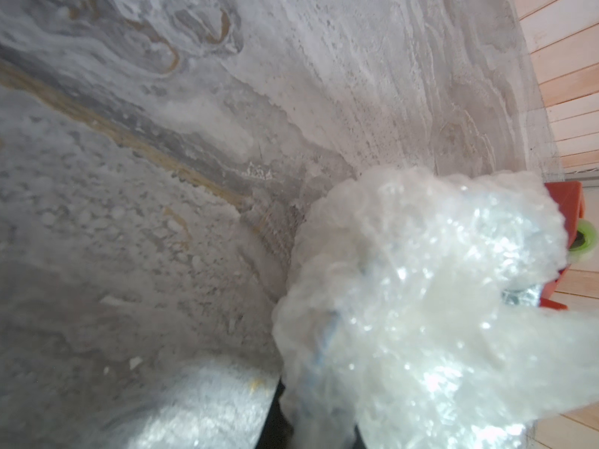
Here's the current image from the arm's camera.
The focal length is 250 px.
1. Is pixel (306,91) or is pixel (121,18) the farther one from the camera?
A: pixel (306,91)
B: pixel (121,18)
A: pixel (306,91)
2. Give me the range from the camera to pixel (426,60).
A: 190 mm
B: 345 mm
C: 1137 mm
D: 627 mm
A: 190 mm
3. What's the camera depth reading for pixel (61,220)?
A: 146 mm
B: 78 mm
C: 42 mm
B: 78 mm
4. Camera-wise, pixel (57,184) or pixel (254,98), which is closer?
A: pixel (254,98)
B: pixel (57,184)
B: pixel (57,184)
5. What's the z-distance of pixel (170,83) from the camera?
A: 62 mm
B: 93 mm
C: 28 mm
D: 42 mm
B: 93 mm
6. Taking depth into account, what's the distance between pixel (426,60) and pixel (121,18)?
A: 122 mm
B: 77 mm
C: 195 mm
C: 195 mm
